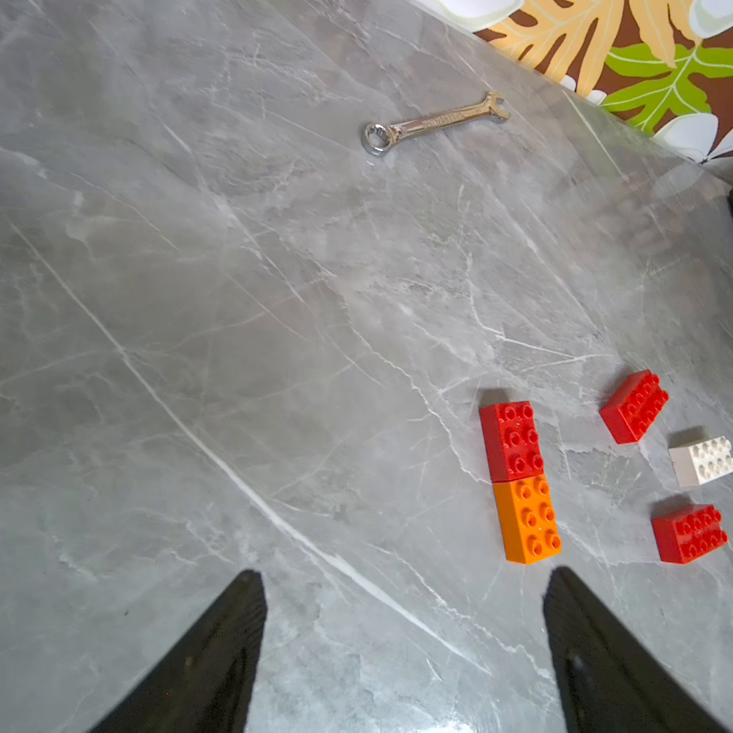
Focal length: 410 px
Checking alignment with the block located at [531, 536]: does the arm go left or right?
Right
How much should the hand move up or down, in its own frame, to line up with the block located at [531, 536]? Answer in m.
0.126 m down
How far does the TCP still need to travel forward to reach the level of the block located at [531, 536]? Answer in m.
0.128 m
